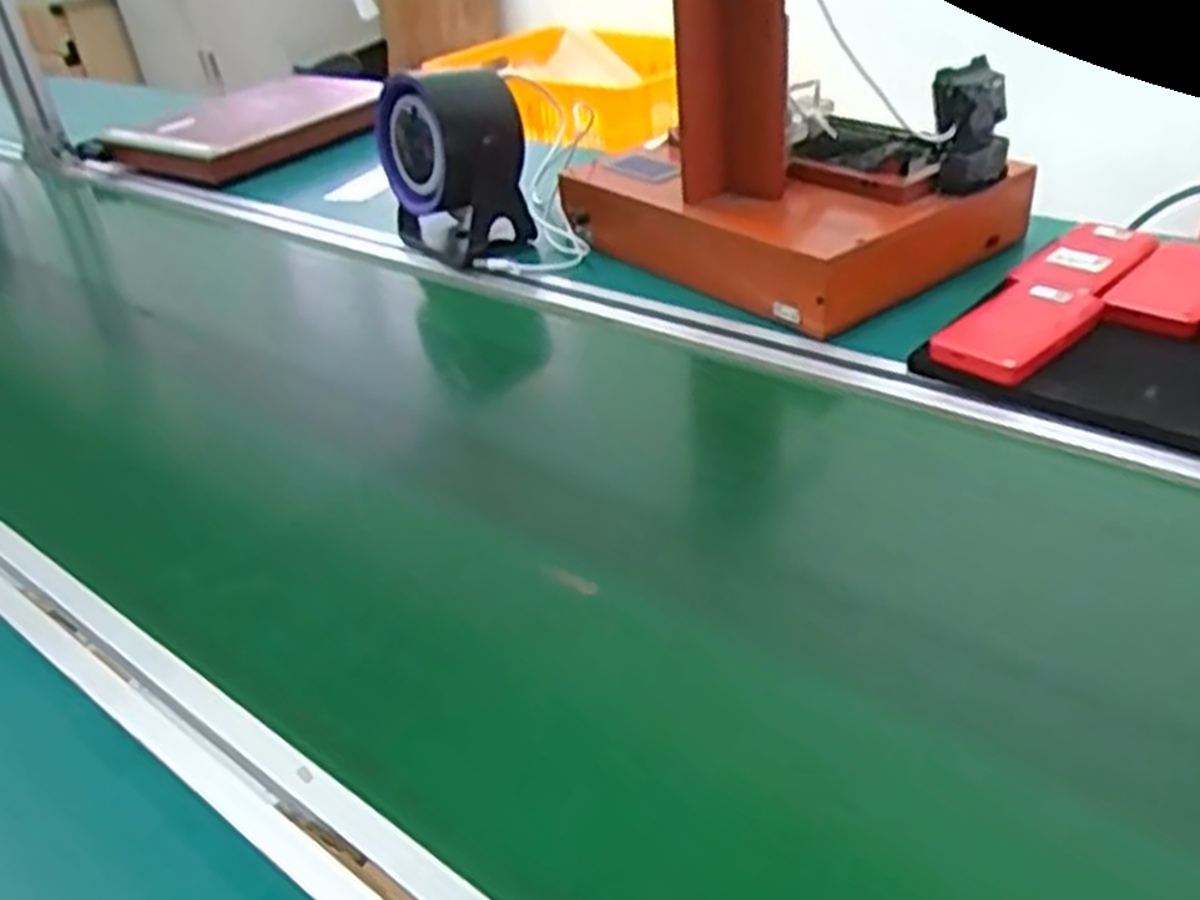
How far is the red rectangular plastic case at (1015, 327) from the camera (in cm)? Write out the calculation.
Endpoints: (928, 355), (1102, 304)
True size ≈ 12.2 cm
Size in pixels = √((1102 - 928)² + (355 - 304)²) = 181 px
Focal length ≈ 980 px
Depth = focal length · true size / size in pixels = 980 · 12.2 / 181 = 66.1 cm
